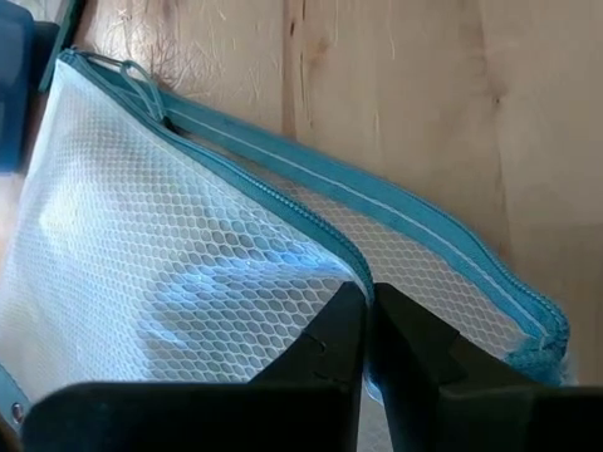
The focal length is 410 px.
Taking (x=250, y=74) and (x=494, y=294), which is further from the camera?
(x=250, y=74)

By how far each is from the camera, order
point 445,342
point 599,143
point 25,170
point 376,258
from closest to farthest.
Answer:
point 445,342 < point 599,143 < point 376,258 < point 25,170

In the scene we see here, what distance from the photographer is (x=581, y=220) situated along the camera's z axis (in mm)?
127

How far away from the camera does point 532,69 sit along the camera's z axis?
5.55 inches

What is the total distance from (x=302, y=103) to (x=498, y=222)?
10.8cm

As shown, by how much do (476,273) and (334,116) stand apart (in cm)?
9.4

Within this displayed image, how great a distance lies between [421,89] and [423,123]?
15 mm

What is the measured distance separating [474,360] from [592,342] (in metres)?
0.090

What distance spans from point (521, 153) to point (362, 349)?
107mm

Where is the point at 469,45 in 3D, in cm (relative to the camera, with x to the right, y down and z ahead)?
(6.6, -7.1, 15.5)

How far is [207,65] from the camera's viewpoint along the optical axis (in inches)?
9.47

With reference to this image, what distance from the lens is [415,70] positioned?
0.167 m

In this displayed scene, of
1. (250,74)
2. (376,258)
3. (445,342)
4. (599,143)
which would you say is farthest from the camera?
(250,74)

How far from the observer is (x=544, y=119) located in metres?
0.137

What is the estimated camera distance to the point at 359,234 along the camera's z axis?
171 mm

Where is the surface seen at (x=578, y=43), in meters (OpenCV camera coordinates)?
(0.096, -0.063, 0.133)

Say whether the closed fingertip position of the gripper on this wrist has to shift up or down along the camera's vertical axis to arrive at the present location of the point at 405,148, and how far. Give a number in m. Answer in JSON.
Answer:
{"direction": "up", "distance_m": 0.052}

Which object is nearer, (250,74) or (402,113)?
(402,113)

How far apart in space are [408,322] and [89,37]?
0.345m

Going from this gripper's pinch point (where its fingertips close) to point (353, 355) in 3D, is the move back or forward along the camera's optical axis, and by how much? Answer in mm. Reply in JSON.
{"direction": "back", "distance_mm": 43}

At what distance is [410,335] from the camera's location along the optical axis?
0.072 m

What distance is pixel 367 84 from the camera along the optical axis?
0.587ft

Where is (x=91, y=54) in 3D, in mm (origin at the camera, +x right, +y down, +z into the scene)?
(-154, -126, 310)

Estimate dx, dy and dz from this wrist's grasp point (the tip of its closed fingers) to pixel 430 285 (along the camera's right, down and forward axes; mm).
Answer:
(31, 3, 44)

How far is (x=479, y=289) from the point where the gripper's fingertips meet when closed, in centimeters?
5.8

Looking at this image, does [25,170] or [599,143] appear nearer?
[599,143]

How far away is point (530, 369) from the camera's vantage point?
0.411 feet
